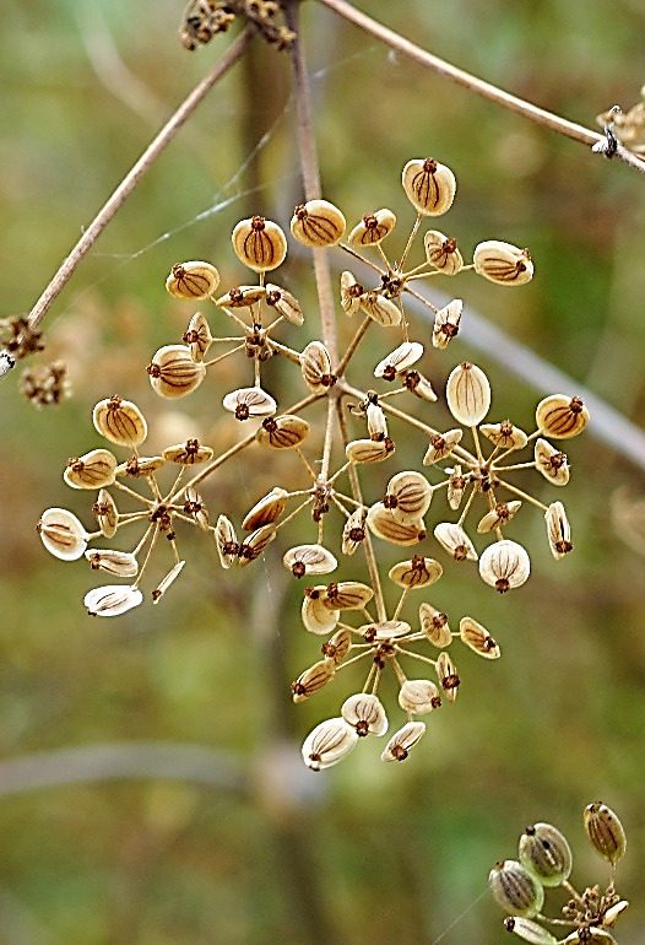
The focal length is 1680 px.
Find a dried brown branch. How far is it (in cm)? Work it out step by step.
Pixel: (136, 177)
Edges: (28, 324), (249, 27)
Size in the image = √((249 - 28)² + (324 - 27)²) = 370 px
Real size ≈ 3.8 cm
Depth = focal length × real size / size in the image = 1680 × 3.8 / 370 = 17.3 cm
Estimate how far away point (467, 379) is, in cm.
16.4
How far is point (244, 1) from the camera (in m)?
0.196
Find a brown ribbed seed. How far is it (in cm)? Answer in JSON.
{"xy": [546, 854], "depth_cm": 16.7}
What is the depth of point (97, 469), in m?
0.167
